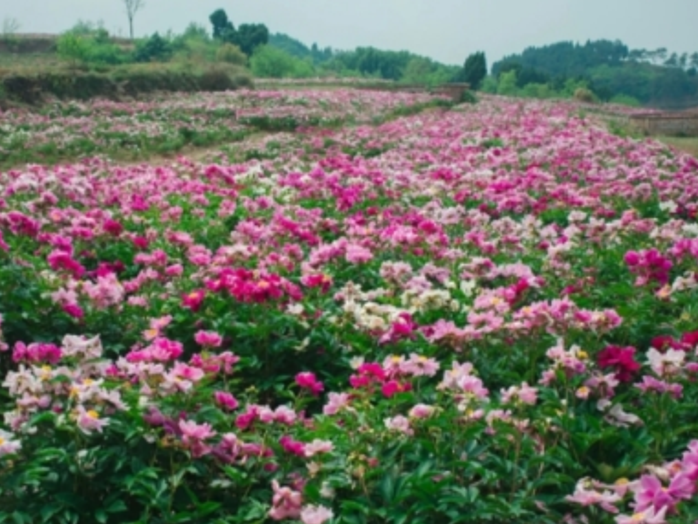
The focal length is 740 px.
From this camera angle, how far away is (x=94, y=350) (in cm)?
278

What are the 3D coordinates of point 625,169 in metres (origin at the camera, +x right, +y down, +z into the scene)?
(3.27, -1.10, 9.01)

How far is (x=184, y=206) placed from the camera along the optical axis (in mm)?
7140

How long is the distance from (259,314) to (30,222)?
6.07ft

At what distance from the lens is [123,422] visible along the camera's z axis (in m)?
2.54

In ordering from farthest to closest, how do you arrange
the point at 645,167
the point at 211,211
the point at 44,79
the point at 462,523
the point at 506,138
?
the point at 44,79
the point at 506,138
the point at 645,167
the point at 211,211
the point at 462,523

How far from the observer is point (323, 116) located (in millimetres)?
18854

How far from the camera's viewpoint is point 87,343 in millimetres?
2775

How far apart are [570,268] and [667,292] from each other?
0.93m

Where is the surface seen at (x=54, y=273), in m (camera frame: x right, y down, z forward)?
(-1.75, 0.07, 4.32)

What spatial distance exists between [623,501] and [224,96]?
23.3 m

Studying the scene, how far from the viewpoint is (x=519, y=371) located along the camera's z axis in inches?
138

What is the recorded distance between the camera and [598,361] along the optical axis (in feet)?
9.74

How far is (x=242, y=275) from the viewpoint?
3.82 metres

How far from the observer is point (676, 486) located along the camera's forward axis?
2.06 metres

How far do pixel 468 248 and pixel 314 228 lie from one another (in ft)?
4.08

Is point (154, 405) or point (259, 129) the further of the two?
point (259, 129)

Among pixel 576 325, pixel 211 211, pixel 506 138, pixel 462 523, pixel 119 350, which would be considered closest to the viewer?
pixel 462 523

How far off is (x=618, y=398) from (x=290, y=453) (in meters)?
1.25

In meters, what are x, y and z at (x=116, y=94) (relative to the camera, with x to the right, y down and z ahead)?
(-7.43, -5.35, 23.31)

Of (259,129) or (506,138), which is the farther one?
(259,129)

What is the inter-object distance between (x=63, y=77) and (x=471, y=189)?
58.2 ft
